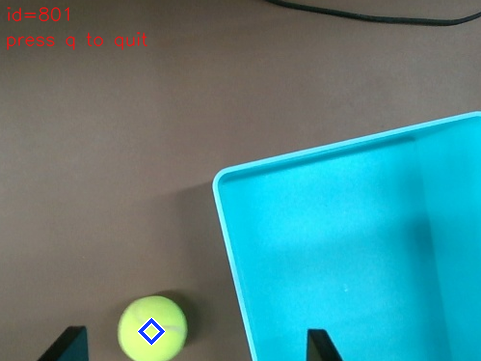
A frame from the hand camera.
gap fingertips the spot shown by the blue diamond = 21.9 cm
